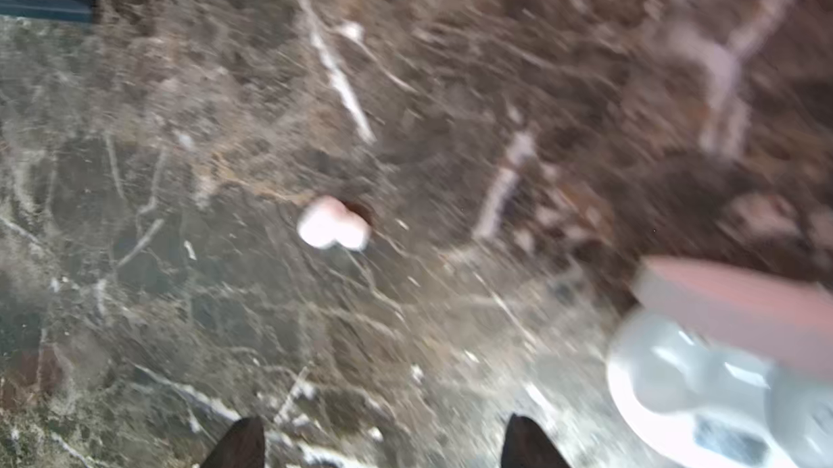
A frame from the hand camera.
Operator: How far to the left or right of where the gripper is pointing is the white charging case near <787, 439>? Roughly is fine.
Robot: That's 10 cm right.
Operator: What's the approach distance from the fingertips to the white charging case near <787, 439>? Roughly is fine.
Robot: Estimated 1 cm.
